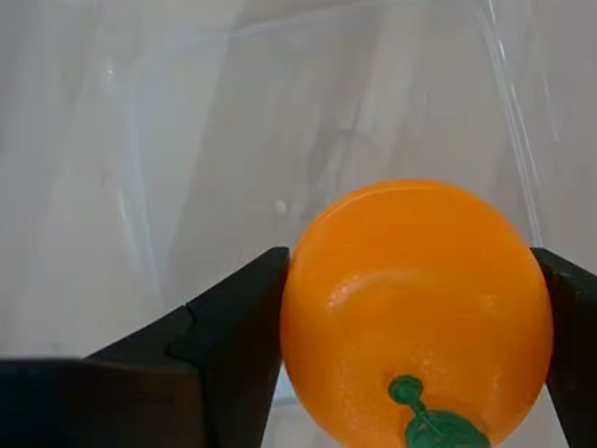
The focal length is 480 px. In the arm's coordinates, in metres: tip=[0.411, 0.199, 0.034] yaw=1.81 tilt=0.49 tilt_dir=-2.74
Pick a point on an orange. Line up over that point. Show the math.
Orange: pixel (414, 307)
Going straight down, the gripper lands at: (411, 271)
Gap right in the image ~ 0.001 m
Gap up in the image ~ -0.005 m
Image right, in the arm's axes = (cos(yaw), sin(yaw)) = (cos(1.81), sin(1.81)) = (-0.237, 0.972)
Image up, in the arm's axes = (-sin(yaw), cos(yaw)) = (-0.972, -0.237)
Move = gap right * image right + gap up * image up = 0.001 * (-0.237, 0.972) + (-0.005) * (-0.972, -0.237) = (0.005, 0.002) m
Goal = tip + move = (0.411, 0.199) + (0.005, 0.002) = (0.416, 0.201) m
Distance to move = sqrt(0.005**2 + 0.002**2) = 0.005 m
Lined up before moving (within 0.02 m)? 0.005 < 0.02, so yes
